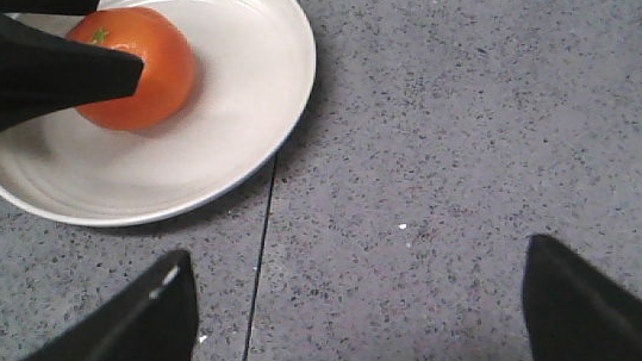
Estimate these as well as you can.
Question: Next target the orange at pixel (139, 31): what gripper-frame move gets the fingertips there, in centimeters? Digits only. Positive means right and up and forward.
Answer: (-11.6, 0.9, 21.4)

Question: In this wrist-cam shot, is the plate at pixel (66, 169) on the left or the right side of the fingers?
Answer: left

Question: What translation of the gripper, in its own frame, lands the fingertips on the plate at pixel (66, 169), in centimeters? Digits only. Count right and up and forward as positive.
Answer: (-16.4, -6.7, 20.4)

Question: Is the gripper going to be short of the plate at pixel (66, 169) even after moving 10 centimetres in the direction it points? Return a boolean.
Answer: true

